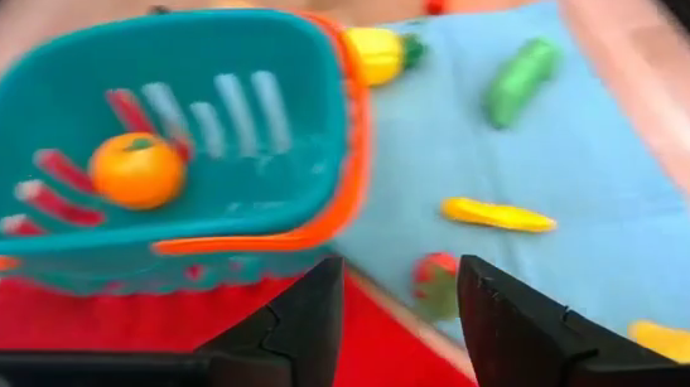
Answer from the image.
Hey, quick one: is the red cloth near column 395, row 376 or the orange near column 136, row 169 farther from the gripper's fingertips? Answer in JSON.
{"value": "orange"}

In the wrist camera image, does the orange near column 136, row 169 need to be moved right or left to be at the cucumber? Answer in JSON.
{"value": "right"}

Against the cucumber, is the orange near column 136, row 169 down or up in the picture? Answer in JSON.
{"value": "down"}

